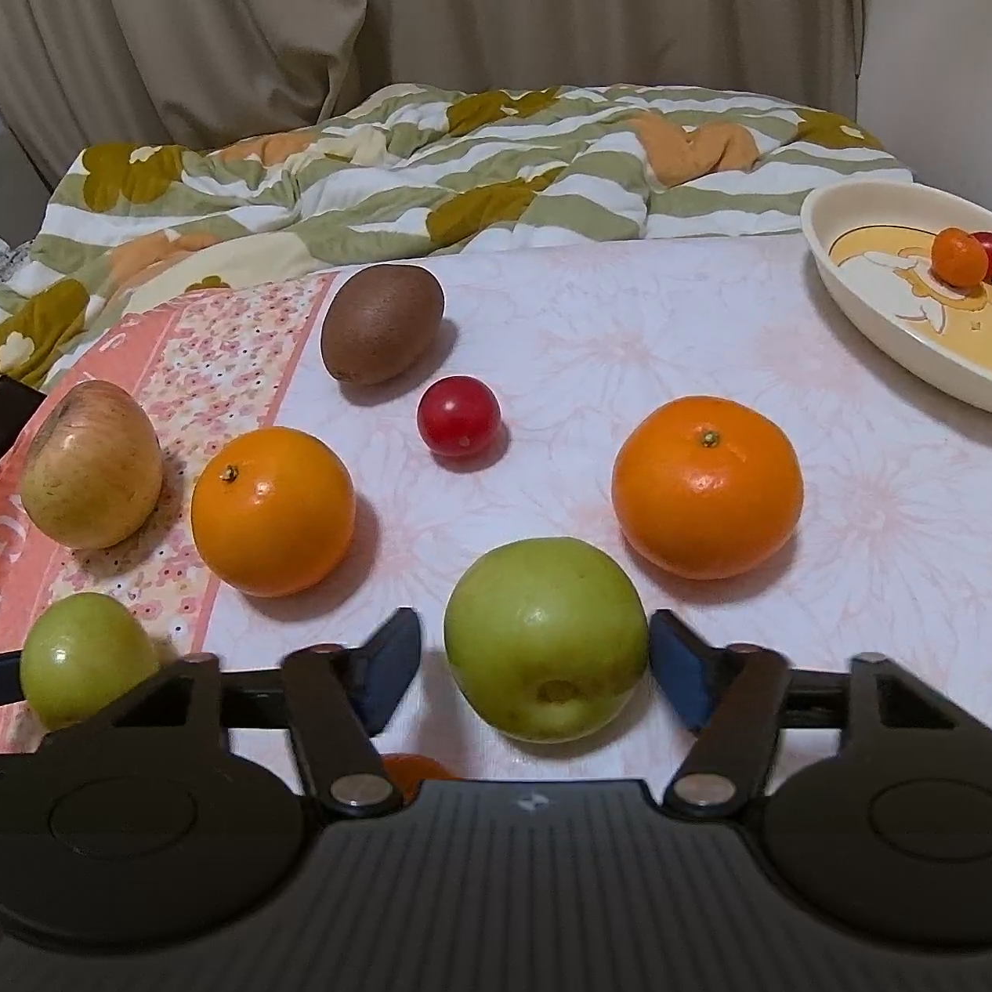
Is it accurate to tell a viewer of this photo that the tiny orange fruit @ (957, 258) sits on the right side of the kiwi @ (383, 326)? yes
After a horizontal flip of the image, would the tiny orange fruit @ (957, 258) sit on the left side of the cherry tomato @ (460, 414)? yes
